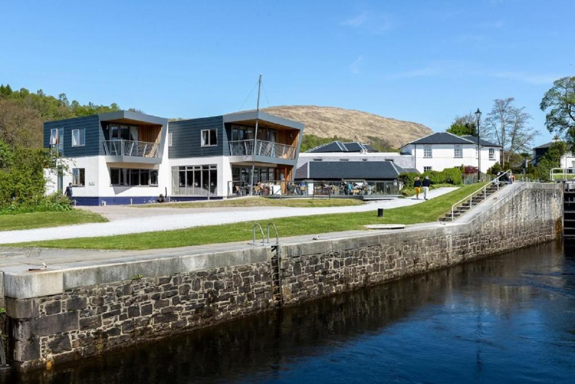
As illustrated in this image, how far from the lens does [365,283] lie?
18.5 meters

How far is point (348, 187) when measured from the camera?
3722 cm

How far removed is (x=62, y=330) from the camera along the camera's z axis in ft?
33.5

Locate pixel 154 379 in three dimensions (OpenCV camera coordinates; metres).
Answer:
(-2.63, 3.70, 10.05)

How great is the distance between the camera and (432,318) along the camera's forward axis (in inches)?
579

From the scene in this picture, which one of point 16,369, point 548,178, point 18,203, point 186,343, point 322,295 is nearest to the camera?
point 16,369

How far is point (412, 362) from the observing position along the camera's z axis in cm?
1119

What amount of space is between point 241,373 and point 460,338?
5776mm

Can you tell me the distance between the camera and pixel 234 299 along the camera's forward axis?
539 inches

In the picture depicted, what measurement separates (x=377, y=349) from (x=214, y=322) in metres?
4.14

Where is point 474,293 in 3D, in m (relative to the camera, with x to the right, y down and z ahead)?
(6.62, 3.59, 18.05)

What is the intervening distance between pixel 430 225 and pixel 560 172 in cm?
6108

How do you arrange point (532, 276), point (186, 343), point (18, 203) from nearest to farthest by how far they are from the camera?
point (186, 343), point (532, 276), point (18, 203)

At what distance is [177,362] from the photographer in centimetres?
1088

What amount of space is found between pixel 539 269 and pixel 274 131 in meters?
25.3

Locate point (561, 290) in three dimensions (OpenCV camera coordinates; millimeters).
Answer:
(9738, 3498, 18078)

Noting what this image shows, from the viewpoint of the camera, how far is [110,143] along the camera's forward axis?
37469 mm

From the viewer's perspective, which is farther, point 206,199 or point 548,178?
point 548,178

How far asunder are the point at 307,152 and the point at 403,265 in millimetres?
54648

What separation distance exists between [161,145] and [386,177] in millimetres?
22629

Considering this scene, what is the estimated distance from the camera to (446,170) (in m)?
53.0

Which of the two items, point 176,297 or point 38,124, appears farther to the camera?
point 38,124

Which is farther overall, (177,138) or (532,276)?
(177,138)
